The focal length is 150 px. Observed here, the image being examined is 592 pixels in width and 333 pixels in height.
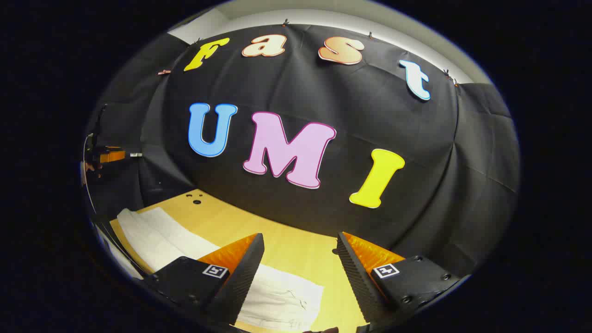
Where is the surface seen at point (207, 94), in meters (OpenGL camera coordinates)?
(-0.454, 0.438, -0.555)

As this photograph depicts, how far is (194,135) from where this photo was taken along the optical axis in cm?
62.6

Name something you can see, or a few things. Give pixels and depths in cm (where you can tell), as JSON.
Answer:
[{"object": "creased black cloth wall", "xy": [407, 120], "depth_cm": 47.5}, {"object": "white fabric trousers", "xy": [277, 296]}]

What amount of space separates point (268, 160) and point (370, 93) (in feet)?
1.823

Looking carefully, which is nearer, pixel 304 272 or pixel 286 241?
pixel 304 272

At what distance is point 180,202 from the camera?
0.637m

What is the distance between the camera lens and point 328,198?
65.5 centimetres

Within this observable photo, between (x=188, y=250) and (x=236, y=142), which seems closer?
(x=188, y=250)

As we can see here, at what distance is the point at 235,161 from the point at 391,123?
2.408 ft

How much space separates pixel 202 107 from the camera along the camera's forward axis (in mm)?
568

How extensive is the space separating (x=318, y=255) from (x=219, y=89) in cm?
103.4

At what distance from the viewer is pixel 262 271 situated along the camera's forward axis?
1.369 feet

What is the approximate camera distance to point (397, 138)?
1.666ft

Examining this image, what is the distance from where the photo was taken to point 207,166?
709mm

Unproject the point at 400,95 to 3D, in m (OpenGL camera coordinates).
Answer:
(0.459, 0.376, -0.451)

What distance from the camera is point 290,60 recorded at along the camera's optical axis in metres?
0.486

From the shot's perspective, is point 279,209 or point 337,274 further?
point 279,209

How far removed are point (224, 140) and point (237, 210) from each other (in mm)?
454
